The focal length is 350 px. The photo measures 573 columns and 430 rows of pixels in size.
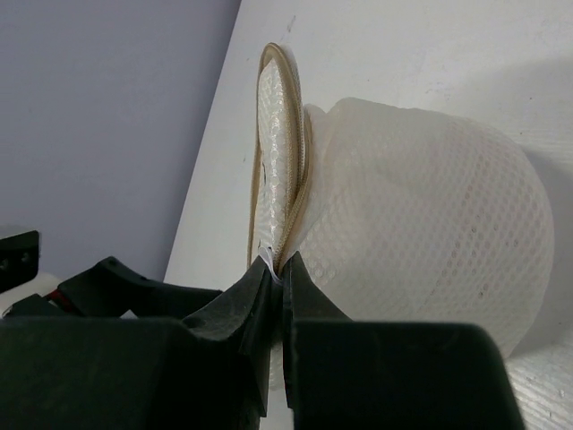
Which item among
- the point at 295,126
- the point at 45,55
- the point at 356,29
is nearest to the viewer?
the point at 295,126

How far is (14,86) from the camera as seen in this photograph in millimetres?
584

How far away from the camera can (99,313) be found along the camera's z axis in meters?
0.28

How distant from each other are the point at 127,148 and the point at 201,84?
208mm

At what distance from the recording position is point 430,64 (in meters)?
0.31

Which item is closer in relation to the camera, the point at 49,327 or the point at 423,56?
the point at 49,327

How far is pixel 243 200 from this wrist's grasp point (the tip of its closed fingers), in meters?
0.39

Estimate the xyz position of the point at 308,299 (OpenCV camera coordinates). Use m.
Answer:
(0.004, 0.022, 0.089)

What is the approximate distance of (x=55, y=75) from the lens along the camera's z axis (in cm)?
61.3

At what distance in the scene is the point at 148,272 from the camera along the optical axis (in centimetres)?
75.4

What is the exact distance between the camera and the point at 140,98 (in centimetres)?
69.5

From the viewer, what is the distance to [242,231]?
51.7 centimetres

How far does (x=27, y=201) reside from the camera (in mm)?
615

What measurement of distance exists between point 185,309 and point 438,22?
336 mm

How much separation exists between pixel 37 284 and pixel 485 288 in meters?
0.32

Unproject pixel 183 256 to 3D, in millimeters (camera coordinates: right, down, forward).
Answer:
(-216, 85, 686)

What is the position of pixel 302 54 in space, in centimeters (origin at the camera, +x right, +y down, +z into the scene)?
(1.2, -22.3, 49.2)

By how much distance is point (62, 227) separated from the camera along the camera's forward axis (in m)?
0.65

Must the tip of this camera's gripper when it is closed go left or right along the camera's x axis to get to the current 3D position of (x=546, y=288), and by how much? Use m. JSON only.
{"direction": "right", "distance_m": 0.155}

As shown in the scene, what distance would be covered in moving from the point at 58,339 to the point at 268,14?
68.4 centimetres

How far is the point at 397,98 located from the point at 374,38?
92mm

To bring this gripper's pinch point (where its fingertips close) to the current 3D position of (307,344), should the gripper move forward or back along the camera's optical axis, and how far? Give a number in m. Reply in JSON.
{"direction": "back", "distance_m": 0.117}

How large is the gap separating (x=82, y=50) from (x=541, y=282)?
756 millimetres

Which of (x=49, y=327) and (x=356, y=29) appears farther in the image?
(x=356, y=29)

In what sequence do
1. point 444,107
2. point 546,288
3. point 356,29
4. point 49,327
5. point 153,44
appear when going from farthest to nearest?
point 153,44, point 356,29, point 444,107, point 546,288, point 49,327

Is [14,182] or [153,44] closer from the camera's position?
[14,182]

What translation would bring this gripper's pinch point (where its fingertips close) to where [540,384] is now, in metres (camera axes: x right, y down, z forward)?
(0.147, 0.080, 0.050)
